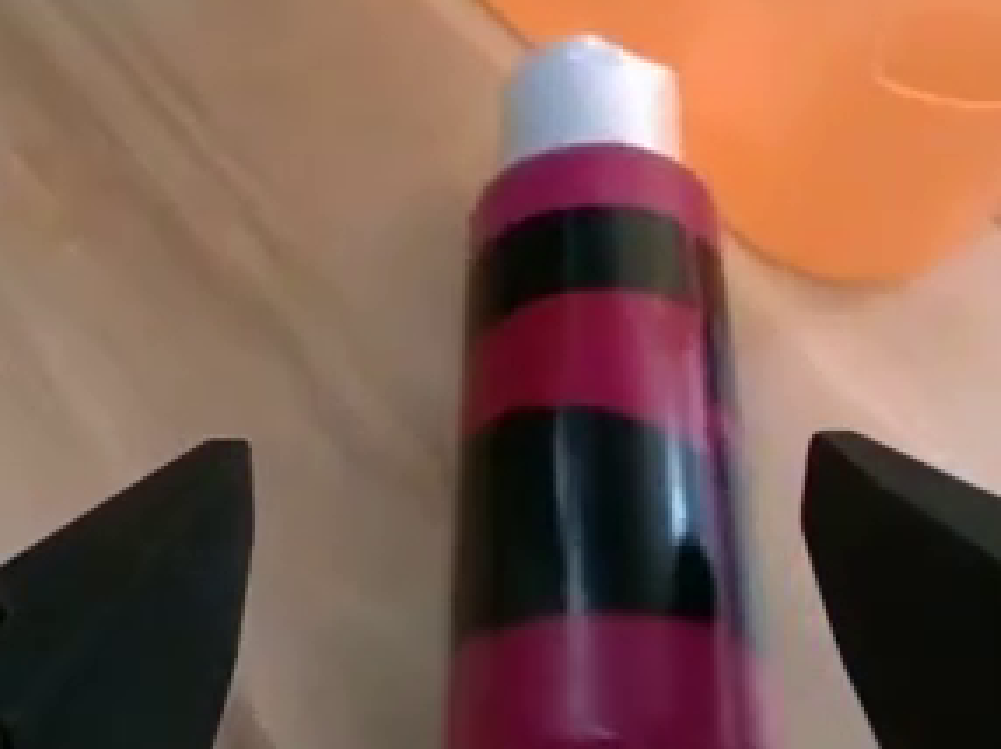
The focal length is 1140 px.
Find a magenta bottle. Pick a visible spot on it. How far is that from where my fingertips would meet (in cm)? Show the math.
Where the fingertips would meet: at (553, 472), depth ≈ 10.9 cm
Magenta bottle: at (603, 740), depth ≈ 9.7 cm
Forward = object depth - fingertip depth = 9.7 - 10.9 = -1.2 cm
Right of the fingertips ≈ 0.3 cm
Down from the fingertips ≈ 2.1 cm
Straight-line distance = √(forward² + right² + down²) = √((-1.2)² + 0.3² + 2.1²) = 2.4 cm
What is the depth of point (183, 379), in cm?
16.0
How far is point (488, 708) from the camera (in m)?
0.10
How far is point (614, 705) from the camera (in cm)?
9.9
